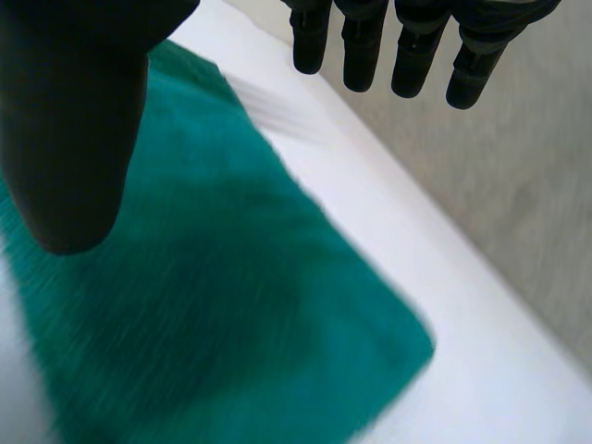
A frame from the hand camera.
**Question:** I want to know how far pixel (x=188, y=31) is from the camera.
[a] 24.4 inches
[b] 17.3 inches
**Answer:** [b]

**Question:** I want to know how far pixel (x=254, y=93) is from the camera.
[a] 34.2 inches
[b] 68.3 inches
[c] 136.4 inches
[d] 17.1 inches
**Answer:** [d]

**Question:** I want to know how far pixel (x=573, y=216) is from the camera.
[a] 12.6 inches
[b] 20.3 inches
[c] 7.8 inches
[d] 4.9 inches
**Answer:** [b]

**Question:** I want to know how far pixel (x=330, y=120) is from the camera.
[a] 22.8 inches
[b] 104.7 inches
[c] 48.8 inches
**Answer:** [a]

